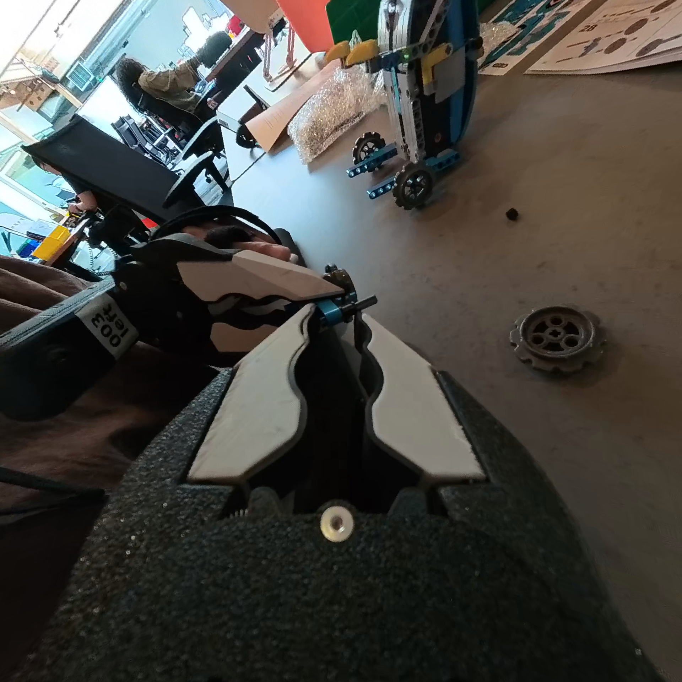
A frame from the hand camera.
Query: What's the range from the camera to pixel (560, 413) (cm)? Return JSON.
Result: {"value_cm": 14.0}
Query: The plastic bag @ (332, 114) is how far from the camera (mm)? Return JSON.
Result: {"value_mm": 436}
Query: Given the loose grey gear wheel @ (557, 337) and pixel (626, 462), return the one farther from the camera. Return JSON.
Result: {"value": "loose grey gear wheel @ (557, 337)"}
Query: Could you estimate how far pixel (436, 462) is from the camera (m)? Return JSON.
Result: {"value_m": 0.066}
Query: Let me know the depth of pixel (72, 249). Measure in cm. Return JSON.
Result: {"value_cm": 267.1}
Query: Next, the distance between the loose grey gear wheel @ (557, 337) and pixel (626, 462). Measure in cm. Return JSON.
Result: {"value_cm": 5.9}
